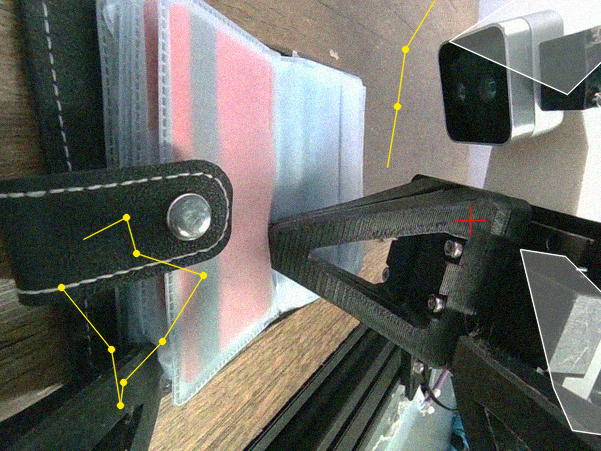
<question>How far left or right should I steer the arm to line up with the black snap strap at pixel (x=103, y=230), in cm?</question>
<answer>left: 3.6 centimeters</answer>
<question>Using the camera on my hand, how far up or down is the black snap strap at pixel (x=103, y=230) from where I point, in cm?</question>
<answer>up: 4.4 centimeters</answer>
